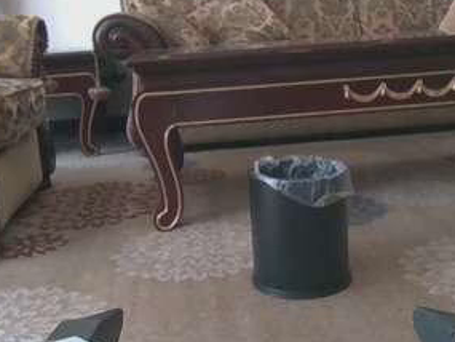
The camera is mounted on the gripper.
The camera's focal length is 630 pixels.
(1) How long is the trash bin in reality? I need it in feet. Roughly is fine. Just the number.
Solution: 1
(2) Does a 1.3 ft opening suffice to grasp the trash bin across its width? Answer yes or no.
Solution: Yes
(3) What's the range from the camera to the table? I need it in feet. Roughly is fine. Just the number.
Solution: 6
